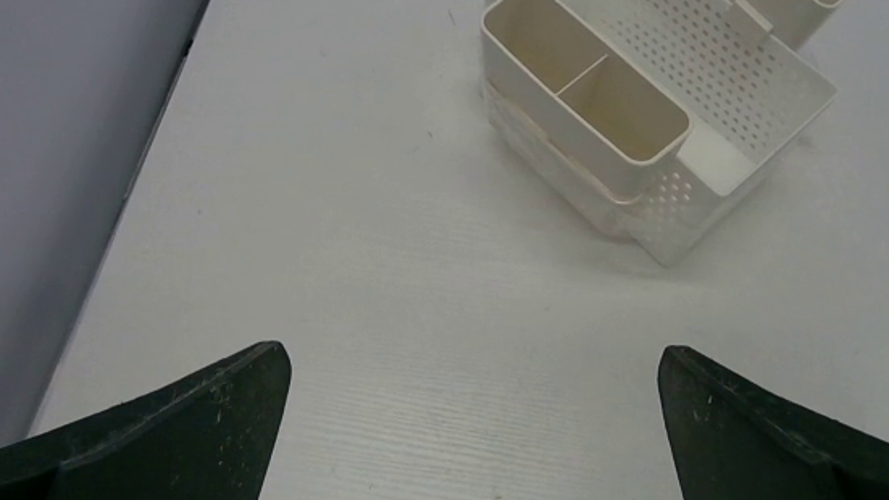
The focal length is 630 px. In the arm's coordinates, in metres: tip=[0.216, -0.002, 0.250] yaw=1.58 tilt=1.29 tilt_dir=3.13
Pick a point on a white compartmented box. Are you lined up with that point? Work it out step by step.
White compartmented box: pixel (644, 84)
Going straight down, the gripper lands at: (458, 475)
Gap right in the picture ≈ 0.087 m
Gap up in the picture ≈ 0.179 m
Picture right, in the arm's axes = (cos(yaw), sin(yaw)) = (cos(1.58), sin(1.58)) = (-0.009, 1.000)
Picture up, in the arm's axes = (-sin(yaw), cos(yaw)) = (-1.000, -0.009)
Move = gap right × picture right + gap up × picture up = 0.087 × (-0.009, 1.000) + 0.179 × (-1.000, -0.009) = (-0.180, 0.085) m
New position = tip + move = (0.216, -0.002) + (-0.180, 0.085) = (0.036, 0.083) m
Length of the move = √((-0.180)² + 0.085²) = 0.199 m
Lined up (within 0.02 m)? 0.199 ≥ 0.02, so no
